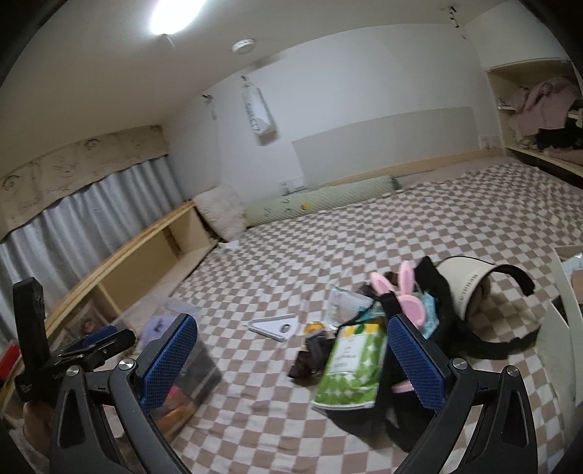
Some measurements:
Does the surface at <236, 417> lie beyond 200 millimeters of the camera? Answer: Yes
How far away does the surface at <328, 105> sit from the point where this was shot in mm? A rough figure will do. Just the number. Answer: 1040
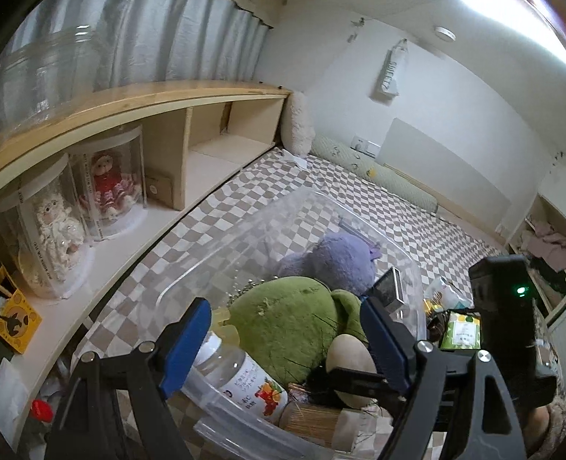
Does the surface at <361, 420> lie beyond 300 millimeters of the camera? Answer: No
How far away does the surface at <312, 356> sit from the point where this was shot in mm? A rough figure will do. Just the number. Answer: 233
